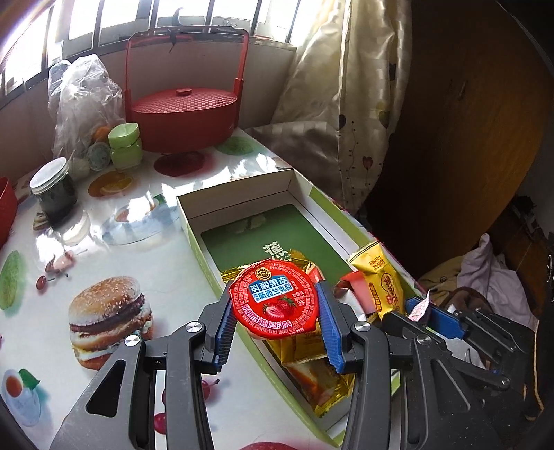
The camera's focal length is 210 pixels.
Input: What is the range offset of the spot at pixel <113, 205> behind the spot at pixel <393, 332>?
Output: 8.7 centimeters
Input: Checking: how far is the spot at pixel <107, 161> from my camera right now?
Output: 26.0 centimeters
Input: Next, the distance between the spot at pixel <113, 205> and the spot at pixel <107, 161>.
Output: 12.3 centimeters
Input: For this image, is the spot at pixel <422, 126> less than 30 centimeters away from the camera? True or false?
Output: false
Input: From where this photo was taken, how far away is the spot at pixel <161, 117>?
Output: 26.0 centimeters
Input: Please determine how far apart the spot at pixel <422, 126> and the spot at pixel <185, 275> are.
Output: 83.8 centimeters
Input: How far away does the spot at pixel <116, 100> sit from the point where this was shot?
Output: 22.4 centimeters
